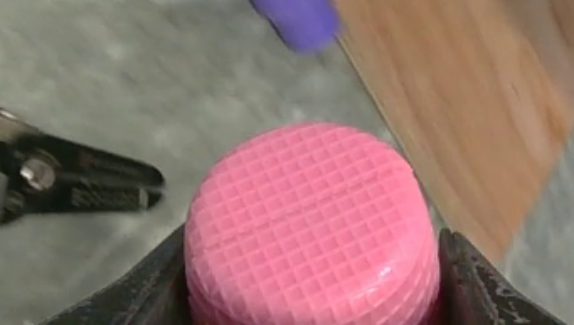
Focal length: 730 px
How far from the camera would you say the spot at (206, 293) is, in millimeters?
108

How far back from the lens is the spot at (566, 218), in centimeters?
50.3

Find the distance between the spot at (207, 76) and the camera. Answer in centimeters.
30.2

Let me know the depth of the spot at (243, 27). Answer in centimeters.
31.4

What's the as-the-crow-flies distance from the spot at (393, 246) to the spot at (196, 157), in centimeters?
20.3

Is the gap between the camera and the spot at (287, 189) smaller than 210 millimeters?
yes

